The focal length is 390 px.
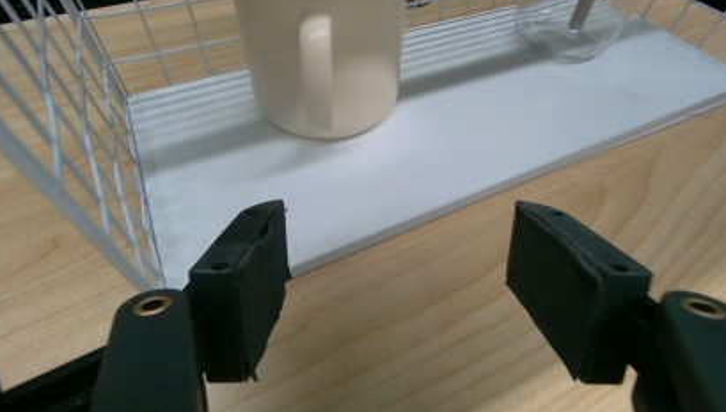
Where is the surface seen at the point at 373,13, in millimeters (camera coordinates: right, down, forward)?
(5, -83, 164)

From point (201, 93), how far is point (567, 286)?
0.227 meters

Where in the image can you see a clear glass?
(570,27)

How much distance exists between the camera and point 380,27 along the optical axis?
173mm

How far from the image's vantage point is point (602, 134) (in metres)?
0.226

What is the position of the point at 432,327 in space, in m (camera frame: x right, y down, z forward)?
(0.030, 0.053, 0.169)

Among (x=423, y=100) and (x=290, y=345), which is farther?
(x=423, y=100)

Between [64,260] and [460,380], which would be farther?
[64,260]

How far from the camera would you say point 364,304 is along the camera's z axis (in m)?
0.174

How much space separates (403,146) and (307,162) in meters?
0.054

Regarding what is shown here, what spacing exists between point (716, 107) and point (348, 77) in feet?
0.905

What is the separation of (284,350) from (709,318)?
0.139 m

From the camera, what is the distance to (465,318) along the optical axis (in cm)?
17.2

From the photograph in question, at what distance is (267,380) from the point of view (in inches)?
6.04

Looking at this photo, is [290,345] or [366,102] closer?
[290,345]

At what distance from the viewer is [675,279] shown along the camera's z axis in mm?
189

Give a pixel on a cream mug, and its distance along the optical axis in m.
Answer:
(327, 61), 0.147 m

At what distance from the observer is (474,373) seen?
0.158 meters

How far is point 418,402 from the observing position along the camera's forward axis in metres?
0.151
